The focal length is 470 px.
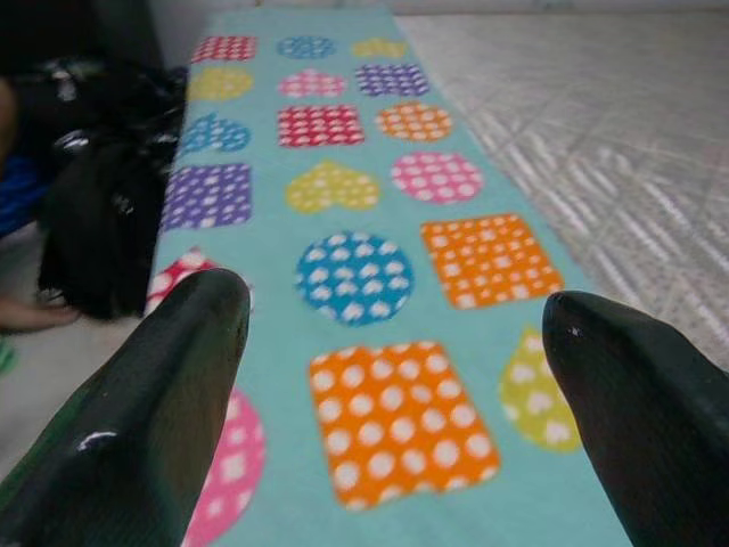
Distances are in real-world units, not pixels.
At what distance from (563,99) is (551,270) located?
19.64 inches

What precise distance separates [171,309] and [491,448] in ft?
1.156

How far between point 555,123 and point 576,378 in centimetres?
82.2

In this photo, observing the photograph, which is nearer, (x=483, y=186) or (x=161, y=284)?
(x=161, y=284)

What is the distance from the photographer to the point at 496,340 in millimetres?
456

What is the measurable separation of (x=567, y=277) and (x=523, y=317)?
8.8 centimetres

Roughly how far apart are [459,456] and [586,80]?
34.32 inches

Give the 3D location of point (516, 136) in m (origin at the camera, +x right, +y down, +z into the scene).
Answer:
(0.246, -0.224, 0.770)

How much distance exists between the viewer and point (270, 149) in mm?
696

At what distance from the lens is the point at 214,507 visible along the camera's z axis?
0.336 meters

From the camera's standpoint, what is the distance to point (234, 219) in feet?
1.890

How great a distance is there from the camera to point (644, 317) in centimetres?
8.0

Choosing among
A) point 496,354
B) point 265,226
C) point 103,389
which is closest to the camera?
point 103,389

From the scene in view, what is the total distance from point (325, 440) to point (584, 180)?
538 millimetres

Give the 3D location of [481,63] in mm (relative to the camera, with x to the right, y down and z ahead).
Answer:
(242, -446, 995)

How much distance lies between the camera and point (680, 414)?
2.40 inches

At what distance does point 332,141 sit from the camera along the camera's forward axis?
71.9 centimetres

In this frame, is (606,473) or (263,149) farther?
(263,149)

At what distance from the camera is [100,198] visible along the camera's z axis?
0.777 m

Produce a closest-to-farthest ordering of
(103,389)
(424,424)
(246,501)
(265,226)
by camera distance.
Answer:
(103,389) → (246,501) → (424,424) → (265,226)

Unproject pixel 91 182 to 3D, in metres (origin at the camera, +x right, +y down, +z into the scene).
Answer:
(-0.462, -0.147, 0.773)

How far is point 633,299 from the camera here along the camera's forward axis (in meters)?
0.512

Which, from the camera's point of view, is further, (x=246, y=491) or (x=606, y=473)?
(x=246, y=491)
